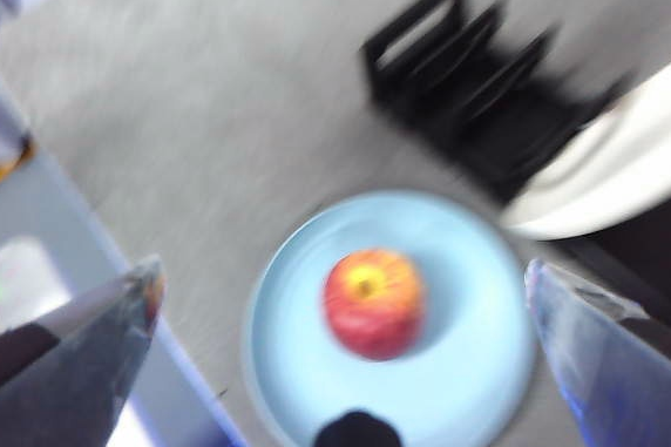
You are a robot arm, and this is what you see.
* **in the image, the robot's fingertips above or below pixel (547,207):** Below
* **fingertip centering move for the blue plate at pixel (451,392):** Right by 2.7 in / down by 7.8 in
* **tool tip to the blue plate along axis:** 6.6 in
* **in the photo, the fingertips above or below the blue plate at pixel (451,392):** Above
